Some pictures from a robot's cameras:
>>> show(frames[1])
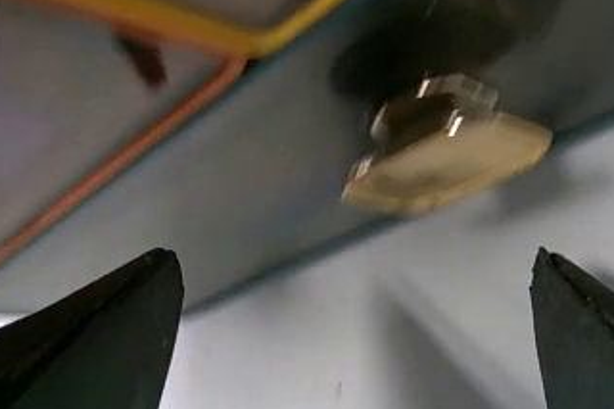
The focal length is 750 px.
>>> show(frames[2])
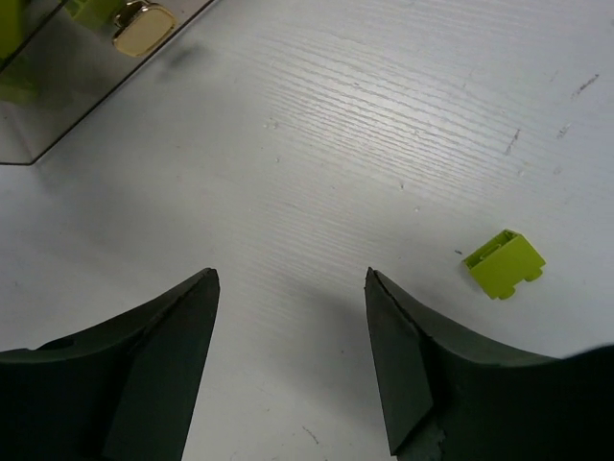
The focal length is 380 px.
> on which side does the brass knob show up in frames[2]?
left
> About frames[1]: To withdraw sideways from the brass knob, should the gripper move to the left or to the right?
left
